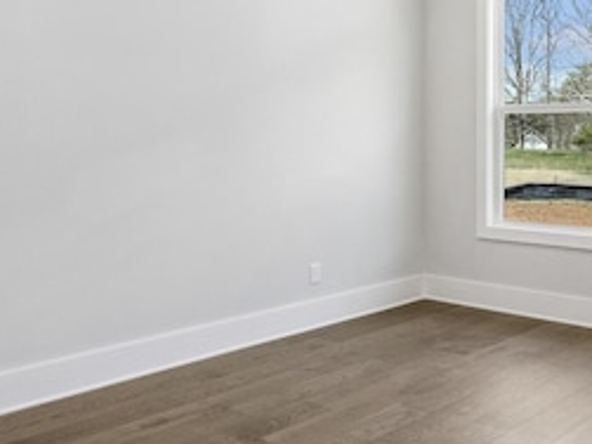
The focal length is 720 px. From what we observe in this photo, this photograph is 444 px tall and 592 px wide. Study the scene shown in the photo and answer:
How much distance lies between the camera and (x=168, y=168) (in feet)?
12.7

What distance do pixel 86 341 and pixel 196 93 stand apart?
133 centimetres

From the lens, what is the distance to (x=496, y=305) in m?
4.89

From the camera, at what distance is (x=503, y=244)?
15.9 ft

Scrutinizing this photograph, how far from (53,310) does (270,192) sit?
1.33m

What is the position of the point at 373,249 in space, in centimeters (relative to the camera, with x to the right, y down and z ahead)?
(56, 17, 501)

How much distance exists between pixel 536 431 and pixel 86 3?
278cm

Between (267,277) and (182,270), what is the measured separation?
590mm

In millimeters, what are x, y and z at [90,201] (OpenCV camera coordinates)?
(-936, -117, 3617)

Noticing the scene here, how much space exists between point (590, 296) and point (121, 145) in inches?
114

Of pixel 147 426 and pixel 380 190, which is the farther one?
pixel 380 190

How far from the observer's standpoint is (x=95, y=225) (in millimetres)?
3643

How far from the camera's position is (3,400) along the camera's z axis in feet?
11.4

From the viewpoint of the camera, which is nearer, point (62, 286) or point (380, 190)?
point (62, 286)

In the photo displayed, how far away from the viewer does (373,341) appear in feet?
14.1

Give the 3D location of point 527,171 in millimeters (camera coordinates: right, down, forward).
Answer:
(1612, -349, 4796)

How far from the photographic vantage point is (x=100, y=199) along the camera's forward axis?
12.0ft

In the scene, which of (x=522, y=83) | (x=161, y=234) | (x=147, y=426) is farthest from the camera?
(x=522, y=83)

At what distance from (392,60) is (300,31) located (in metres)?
0.88

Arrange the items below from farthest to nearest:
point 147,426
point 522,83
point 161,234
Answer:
point 522,83
point 161,234
point 147,426

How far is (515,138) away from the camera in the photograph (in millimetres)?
4846

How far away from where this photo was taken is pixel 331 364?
3.91 meters

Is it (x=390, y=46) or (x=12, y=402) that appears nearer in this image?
(x=12, y=402)
